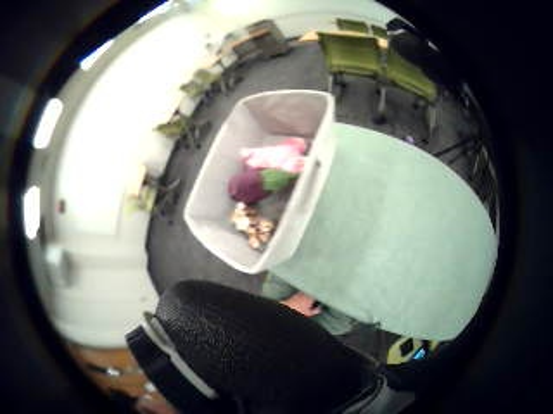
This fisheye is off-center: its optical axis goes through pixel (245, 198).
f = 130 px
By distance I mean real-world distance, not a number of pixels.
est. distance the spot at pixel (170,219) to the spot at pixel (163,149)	1.34 m
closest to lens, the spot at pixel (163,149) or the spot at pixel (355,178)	the spot at pixel (355,178)
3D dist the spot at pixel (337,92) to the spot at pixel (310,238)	1.62 m
